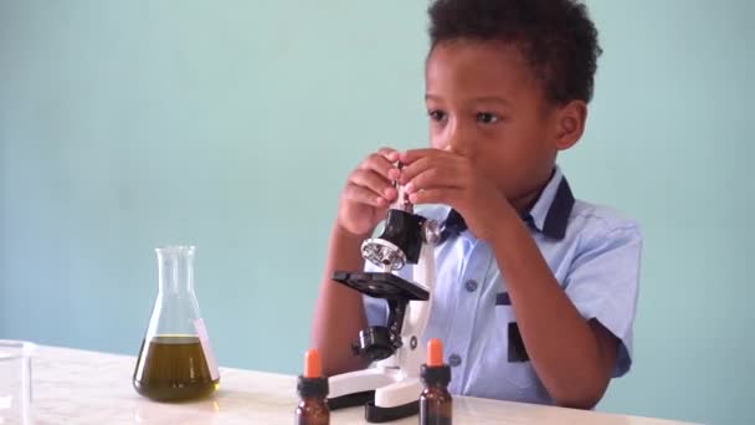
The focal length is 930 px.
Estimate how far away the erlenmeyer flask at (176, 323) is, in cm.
110.1
